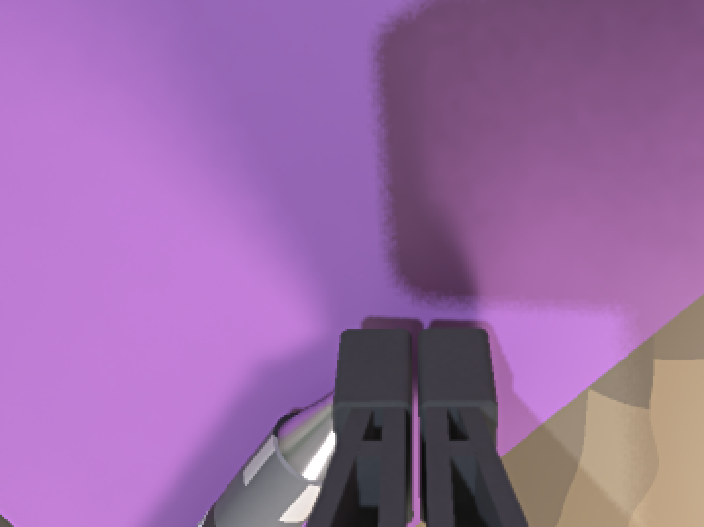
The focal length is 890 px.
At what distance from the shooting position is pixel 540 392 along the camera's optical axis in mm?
124

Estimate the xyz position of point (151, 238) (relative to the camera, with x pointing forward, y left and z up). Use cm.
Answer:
(14.0, 3.1, 0.4)

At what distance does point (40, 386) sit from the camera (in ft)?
0.536

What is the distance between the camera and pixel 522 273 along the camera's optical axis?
118 mm

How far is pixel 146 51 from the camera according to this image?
128 mm

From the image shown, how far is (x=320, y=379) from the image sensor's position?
5.44 inches

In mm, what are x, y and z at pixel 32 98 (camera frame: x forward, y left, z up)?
(139, 49, 25)

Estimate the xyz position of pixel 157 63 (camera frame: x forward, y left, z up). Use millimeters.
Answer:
(128, 28, 29)

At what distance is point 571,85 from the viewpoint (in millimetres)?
106

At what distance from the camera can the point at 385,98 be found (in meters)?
0.116

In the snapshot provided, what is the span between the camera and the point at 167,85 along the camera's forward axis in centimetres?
12.9

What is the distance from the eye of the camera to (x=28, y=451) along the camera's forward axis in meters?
0.171
